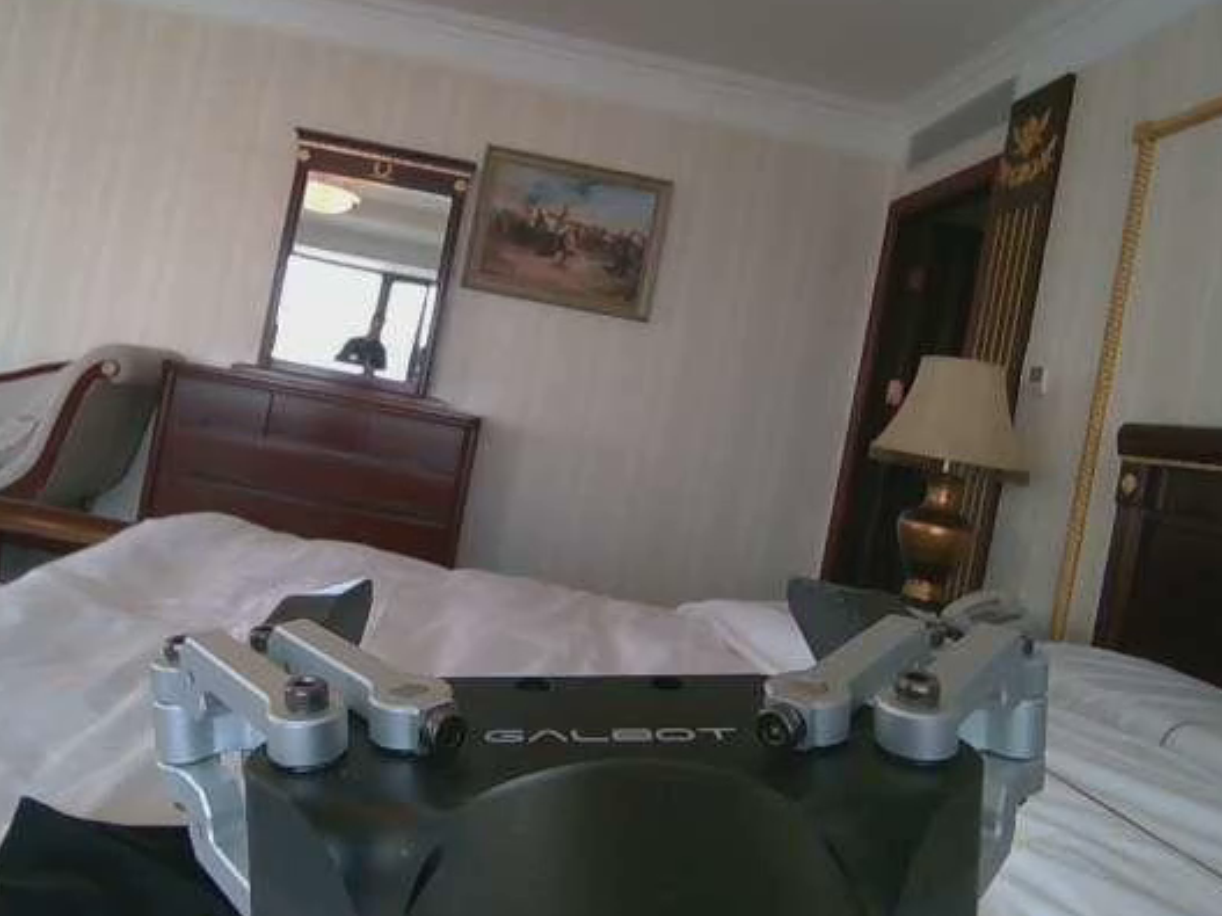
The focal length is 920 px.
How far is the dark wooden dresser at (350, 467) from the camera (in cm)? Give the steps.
Physical size ≈ 109.5 cm
Edges: (153, 434), (466, 487)
Size in the image = √((466 - 153)² + (487 - 434)²) = 317 px
Depth = focal length · physical size / size in the image = 920 · 109.5 / 317 = 317.8 cm
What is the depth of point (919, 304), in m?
3.562
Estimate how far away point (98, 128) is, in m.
3.543
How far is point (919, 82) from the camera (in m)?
3.467
